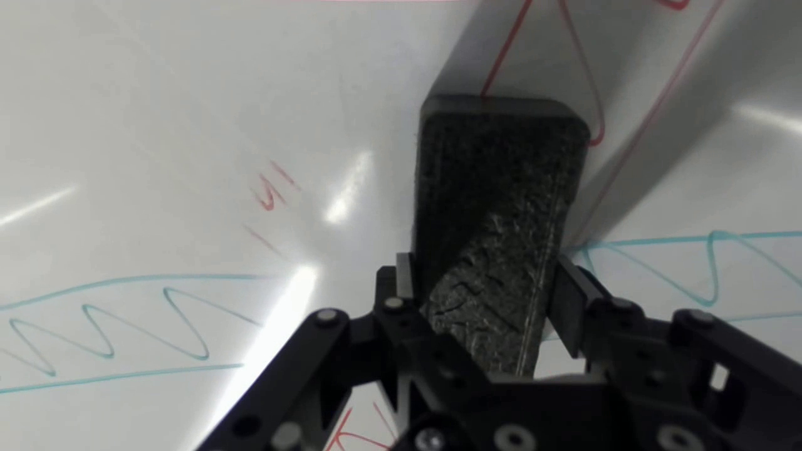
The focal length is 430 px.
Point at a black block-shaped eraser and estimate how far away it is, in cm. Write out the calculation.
Location: (495, 188)
Endpoints: (414, 226), (561, 240)
Size in pixels = √((561 - 414)² + (240 - 226)²) = 148 px
True size ≈ 4.9 cm
Distance from the camera = focal length · true size / size in pixels = 430 · 4.9 / 148 = 14.2 cm
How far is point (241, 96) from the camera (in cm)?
16.0
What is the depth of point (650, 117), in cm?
14.8
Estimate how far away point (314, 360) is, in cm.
10.1
